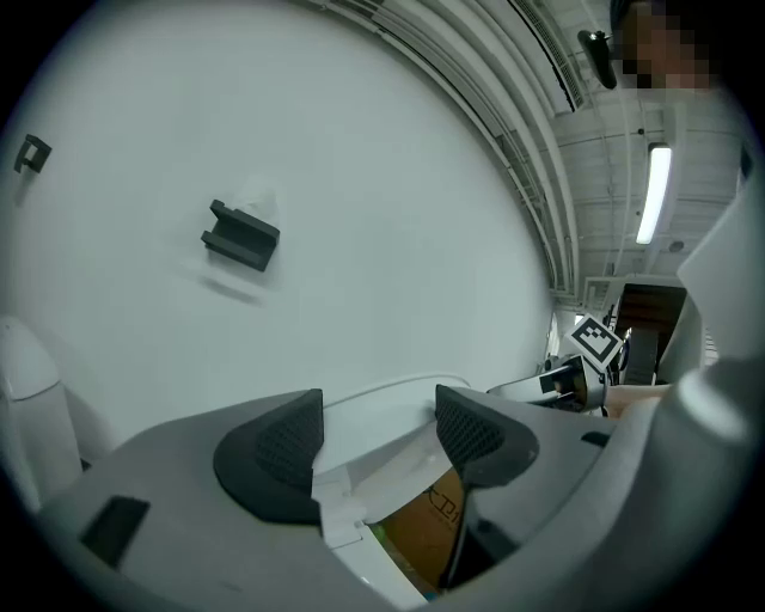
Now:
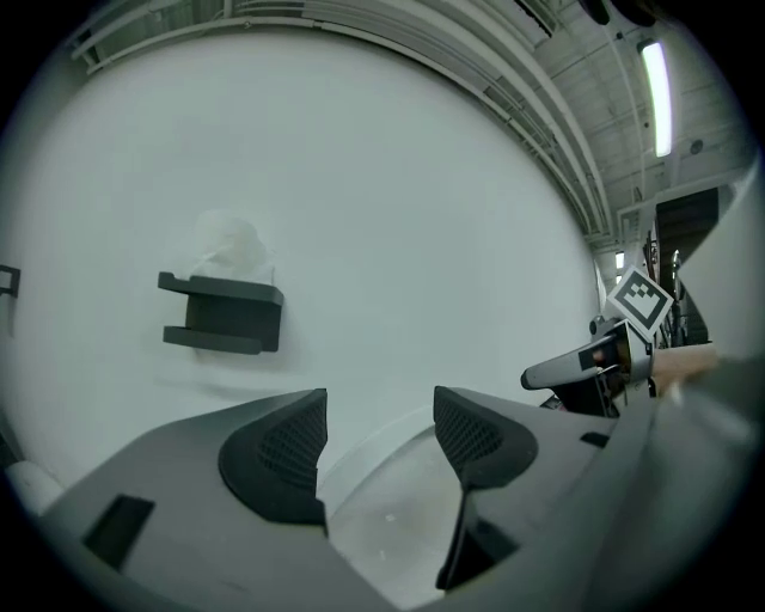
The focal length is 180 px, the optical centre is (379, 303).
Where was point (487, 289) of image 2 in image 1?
[420, 285]
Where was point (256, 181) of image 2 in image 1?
[285, 161]
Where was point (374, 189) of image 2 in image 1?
[359, 191]
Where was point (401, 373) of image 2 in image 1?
[337, 314]
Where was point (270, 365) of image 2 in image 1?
[258, 279]
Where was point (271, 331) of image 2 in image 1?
[266, 258]
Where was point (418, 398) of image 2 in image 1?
[345, 337]
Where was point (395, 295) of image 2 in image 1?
[348, 263]
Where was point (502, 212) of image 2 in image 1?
[458, 236]
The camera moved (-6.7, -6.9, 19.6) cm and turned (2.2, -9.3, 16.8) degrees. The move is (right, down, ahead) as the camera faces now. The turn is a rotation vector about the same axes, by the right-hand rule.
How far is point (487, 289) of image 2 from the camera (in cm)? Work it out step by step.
Same point in image 1: (420, 285)
Lens distortion: too large to triangulate
Depth ≈ 48.8 cm
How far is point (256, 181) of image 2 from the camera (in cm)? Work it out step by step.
Same point in image 1: (285, 161)
Lens distortion: too large to triangulate
Depth ≈ 27.5 cm
